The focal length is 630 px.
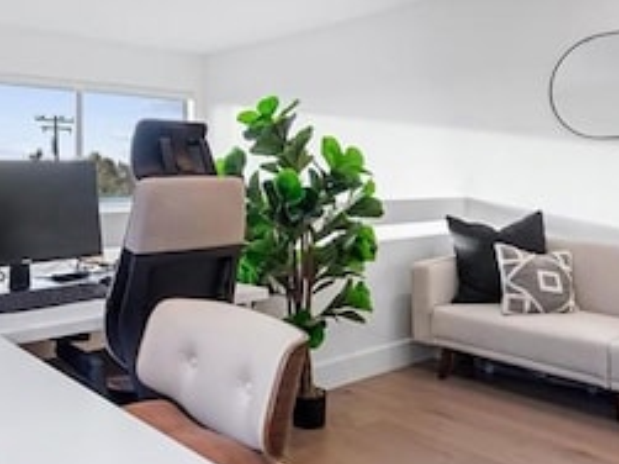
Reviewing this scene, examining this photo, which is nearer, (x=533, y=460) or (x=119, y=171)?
(x=533, y=460)

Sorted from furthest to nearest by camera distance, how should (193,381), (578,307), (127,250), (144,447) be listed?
(578,307)
(127,250)
(193,381)
(144,447)

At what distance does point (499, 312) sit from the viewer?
3.40 metres

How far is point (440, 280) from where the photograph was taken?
3.60 metres

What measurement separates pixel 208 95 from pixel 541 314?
4.00m

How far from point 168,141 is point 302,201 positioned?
3.00 ft

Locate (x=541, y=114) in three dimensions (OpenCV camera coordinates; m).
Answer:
(1.36, -0.72, 3.84)

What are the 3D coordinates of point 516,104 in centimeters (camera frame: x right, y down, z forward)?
(125, -80, 394)

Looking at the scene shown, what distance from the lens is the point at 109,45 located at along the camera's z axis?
17.7ft

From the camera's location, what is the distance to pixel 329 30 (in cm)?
499

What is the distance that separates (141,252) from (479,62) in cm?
300

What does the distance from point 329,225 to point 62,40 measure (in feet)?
11.1

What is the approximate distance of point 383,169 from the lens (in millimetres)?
4751

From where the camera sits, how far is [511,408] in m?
3.19

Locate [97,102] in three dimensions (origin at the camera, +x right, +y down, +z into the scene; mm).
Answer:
(-1929, -1183, 5449)

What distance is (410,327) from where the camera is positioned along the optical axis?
12.4 ft

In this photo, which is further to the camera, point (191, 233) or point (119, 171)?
point (119, 171)

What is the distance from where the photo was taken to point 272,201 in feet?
9.53

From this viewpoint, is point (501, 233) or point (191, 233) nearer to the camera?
point (191, 233)

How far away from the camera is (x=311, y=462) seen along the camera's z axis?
2595 mm

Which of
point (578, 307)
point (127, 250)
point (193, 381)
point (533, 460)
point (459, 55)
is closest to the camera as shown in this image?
point (193, 381)

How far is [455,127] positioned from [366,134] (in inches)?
31.5

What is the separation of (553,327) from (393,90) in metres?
2.15
